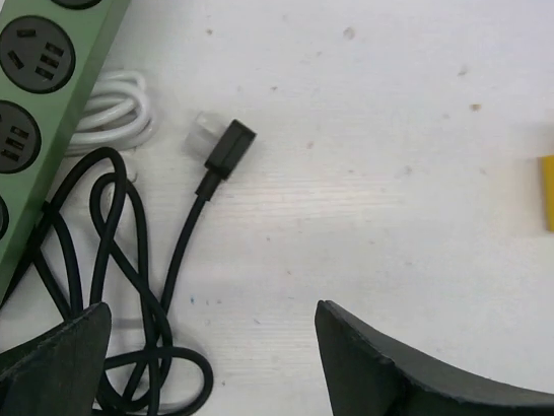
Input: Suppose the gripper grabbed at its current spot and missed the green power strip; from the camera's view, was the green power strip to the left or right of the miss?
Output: left
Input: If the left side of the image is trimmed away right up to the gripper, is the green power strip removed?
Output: yes
